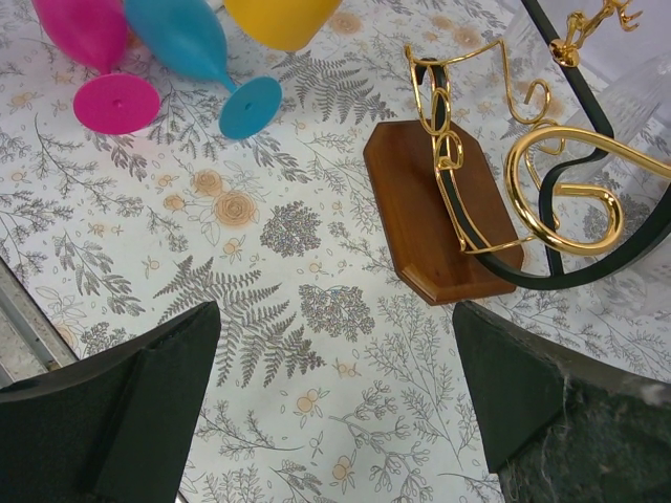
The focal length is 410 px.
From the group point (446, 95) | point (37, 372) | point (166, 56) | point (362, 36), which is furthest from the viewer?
point (362, 36)

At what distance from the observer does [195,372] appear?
4.92 inches

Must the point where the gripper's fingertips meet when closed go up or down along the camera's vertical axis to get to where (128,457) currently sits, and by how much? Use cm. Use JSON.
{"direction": "down", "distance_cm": 2.4}

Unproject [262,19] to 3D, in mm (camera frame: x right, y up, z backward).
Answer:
(-55, 169, -290)

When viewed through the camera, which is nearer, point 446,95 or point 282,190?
point 446,95

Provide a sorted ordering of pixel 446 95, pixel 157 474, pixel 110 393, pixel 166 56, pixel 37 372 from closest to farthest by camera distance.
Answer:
pixel 110 393, pixel 157 474, pixel 37 372, pixel 446 95, pixel 166 56

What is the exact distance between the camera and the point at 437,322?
0.38 m

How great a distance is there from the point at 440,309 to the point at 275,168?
8.62 inches

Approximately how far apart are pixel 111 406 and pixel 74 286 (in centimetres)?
32.2

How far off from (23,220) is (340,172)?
298 mm

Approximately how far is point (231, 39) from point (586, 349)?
52.2cm

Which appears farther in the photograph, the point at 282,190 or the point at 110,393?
the point at 282,190

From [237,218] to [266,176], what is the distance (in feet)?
0.19

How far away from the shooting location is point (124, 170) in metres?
0.40

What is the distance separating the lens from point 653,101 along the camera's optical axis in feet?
1.77

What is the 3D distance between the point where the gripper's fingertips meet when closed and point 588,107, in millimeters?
204

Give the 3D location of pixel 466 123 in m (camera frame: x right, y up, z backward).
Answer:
(0.154, 0.161, -0.495)

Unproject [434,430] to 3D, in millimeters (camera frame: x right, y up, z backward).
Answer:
(80, -147, -344)

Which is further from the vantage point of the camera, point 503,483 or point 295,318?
point 295,318

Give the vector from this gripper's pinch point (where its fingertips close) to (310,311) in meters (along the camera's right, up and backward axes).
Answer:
(-0.025, -0.031, -0.220)

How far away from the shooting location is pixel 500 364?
0.352ft

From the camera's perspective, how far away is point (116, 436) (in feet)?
0.27

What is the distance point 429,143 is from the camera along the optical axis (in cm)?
45.9

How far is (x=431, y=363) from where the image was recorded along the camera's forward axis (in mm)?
367

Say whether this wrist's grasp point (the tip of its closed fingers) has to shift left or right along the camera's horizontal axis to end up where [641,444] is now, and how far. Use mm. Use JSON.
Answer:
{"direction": "right", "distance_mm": 44}

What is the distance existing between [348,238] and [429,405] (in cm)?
17.0

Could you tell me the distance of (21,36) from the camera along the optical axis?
44.5cm
